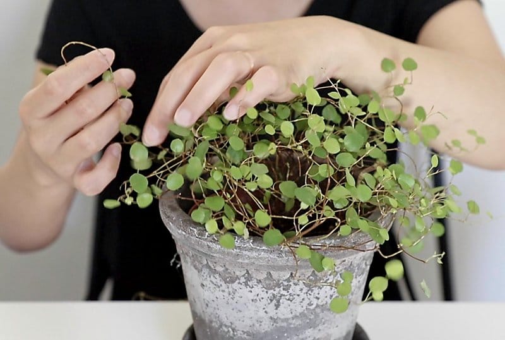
longest side of the dark saucer: 6 inches
